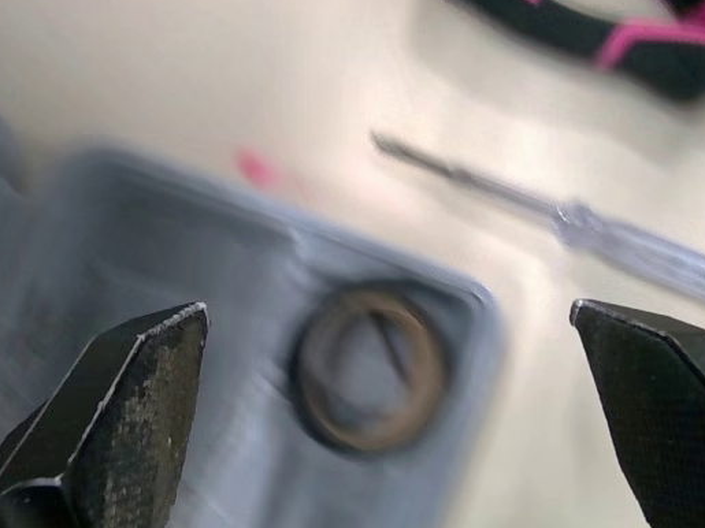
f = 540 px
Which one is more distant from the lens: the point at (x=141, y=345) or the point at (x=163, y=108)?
The point at (x=163, y=108) is further away.
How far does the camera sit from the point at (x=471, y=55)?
The depth is 16.4 centimeters.
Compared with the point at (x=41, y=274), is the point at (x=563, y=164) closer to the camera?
no
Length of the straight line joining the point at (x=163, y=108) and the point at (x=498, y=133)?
Best guess: 9.7 centimeters.
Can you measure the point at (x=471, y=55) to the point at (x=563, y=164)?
4.3 centimeters
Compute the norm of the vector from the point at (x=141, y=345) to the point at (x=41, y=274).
About 7.4 centimeters.
